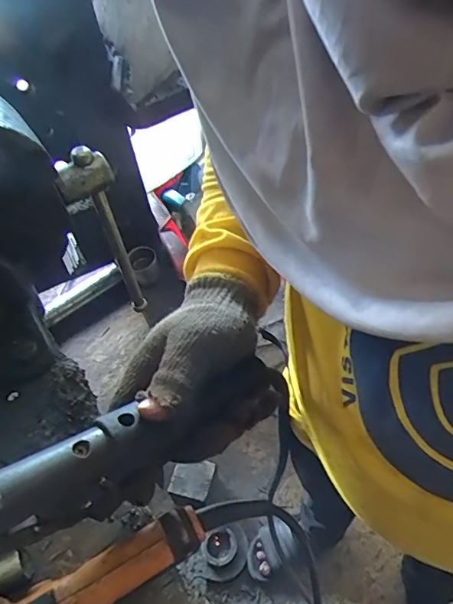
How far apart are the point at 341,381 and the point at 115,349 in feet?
4.107

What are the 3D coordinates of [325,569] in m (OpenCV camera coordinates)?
(0.230, 0.620, 1.038)

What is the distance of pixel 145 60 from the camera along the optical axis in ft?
3.036

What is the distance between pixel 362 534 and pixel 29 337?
39.20 inches

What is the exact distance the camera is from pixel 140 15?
932 mm

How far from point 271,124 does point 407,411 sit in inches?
6.85

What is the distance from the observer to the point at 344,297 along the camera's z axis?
0.237 m

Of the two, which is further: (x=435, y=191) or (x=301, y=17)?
(x=301, y=17)

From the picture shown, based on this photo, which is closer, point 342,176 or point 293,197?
point 342,176

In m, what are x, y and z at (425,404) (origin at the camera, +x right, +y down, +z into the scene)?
(0.108, 0.056, 0.245)

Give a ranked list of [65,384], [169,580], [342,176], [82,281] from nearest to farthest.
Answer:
[342,176] < [169,580] < [65,384] < [82,281]

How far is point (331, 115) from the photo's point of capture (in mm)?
188

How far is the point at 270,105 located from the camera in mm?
227

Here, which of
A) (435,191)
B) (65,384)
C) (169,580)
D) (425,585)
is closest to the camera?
(435,191)

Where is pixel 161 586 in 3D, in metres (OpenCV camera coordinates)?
(-0.045, 0.195, 0.307)

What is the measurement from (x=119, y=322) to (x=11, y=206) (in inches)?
44.02

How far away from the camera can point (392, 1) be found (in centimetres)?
13.4

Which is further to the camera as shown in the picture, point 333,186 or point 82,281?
point 82,281

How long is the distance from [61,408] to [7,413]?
0.064 metres

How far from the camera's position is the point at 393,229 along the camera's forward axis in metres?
0.204

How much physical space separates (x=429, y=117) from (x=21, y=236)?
464mm

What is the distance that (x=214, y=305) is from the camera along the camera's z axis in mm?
300

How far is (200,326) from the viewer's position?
27.7 centimetres
